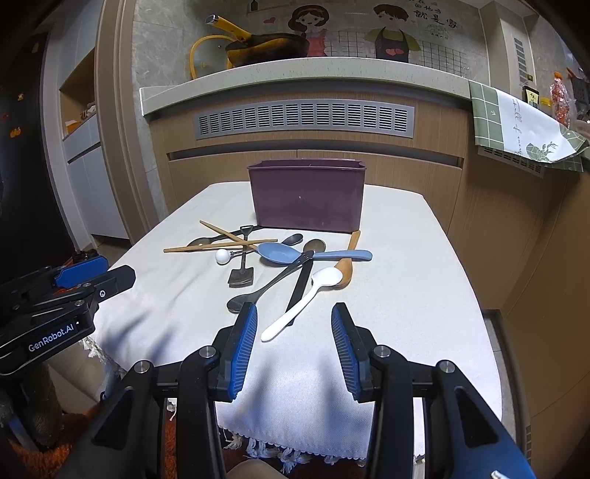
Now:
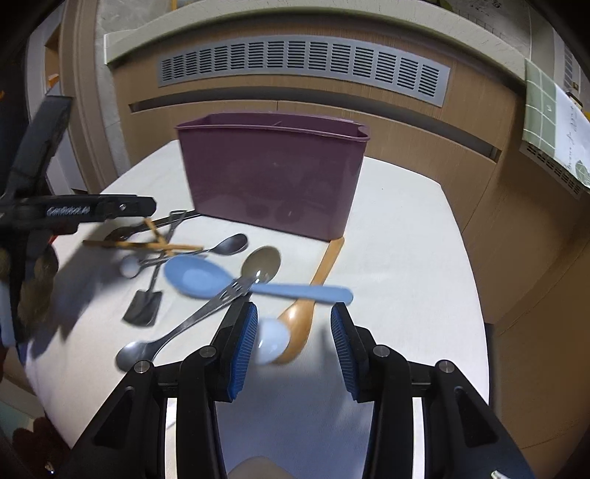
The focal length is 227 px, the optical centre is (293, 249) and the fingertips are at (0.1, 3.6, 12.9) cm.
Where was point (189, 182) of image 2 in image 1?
[255, 206]
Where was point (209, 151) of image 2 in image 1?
[268, 184]
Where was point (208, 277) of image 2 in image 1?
[285, 254]
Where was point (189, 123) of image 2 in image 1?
[253, 166]
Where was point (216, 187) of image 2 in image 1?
[273, 208]
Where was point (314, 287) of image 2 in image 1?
[350, 251]
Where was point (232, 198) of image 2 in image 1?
[285, 215]
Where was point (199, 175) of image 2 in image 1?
[262, 201]
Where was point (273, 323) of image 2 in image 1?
[330, 268]
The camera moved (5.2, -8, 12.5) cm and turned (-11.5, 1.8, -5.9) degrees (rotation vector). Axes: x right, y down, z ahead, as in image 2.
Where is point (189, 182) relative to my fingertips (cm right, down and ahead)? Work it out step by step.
In image 1: (255, 206)
Lens distortion: too large to triangulate
Estimated depth ≈ 21.5 cm
Right of the camera ≈ -11.0 cm
Down from the camera ≈ -7.1 cm
Offset = (right, down, depth) - fingertips = (-11.0, -7.1, 21.5) - (0.1, 3.6, 12.9) = (-11.1, -10.7, 8.6) cm
Is that point where the fingertips would close? no
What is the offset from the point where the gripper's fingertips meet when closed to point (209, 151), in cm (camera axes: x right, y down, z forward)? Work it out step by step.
In image 1: (268, 184)
Lens distortion: too large to triangulate
Estimated depth ≈ 18.4 cm
Right of the camera ≈ -7.7 cm
Down from the camera ≈ -9.0 cm
Offset = (right, down, depth) - fingertips = (-7.7, -9.0, 18.4) - (0.1, 3.6, 12.9) = (-7.8, -12.6, 5.5) cm
Is that point where the fingertips would close? no
